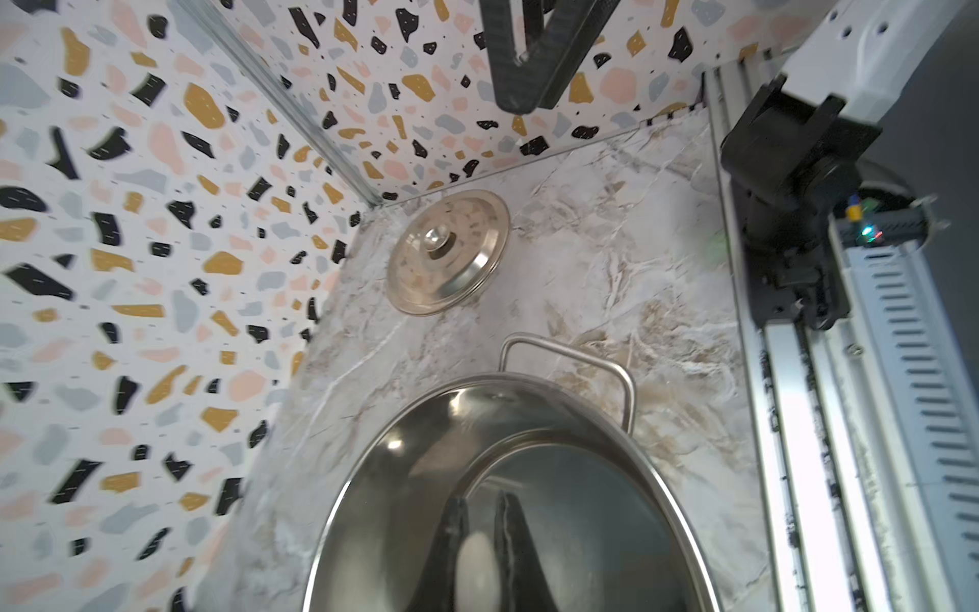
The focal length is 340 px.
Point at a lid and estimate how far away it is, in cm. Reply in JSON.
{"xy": [446, 253], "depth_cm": 59.1}
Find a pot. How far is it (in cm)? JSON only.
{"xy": [497, 442], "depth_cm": 37.4}
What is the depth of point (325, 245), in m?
0.763
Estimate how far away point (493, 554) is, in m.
0.078
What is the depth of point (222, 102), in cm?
60.5
